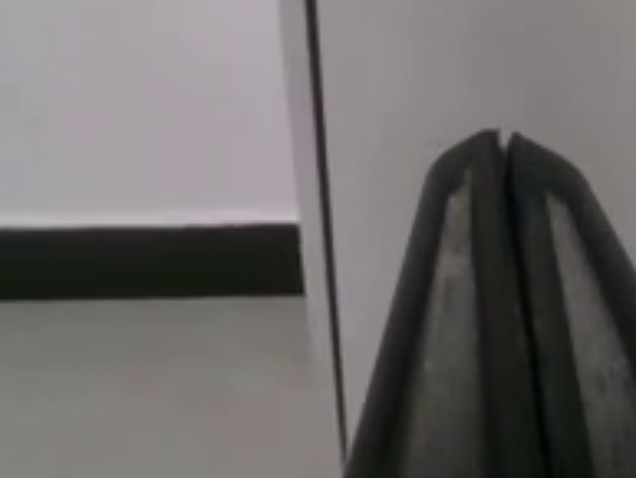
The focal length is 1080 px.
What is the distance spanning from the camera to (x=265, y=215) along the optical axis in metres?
0.772

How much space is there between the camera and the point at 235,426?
0.739 m

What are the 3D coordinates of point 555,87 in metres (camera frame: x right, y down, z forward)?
(0.082, -0.052, 0.367)

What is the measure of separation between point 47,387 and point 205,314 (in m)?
0.120

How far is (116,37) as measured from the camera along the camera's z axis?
678 millimetres

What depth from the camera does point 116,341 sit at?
2.611ft

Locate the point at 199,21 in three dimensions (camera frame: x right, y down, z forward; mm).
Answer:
(-71, -133, 666)

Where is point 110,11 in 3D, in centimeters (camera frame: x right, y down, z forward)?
(-12.4, -13.8, 66.5)

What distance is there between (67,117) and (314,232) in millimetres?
360

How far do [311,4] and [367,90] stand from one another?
3.8 cm

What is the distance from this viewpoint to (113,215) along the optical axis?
77.4 cm

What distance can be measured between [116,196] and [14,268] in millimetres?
101

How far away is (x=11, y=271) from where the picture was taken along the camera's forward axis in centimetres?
80.3

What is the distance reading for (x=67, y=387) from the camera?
77.2 centimetres

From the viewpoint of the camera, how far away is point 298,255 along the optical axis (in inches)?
30.87

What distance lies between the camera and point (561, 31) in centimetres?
35.1

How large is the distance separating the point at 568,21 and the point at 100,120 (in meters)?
0.434
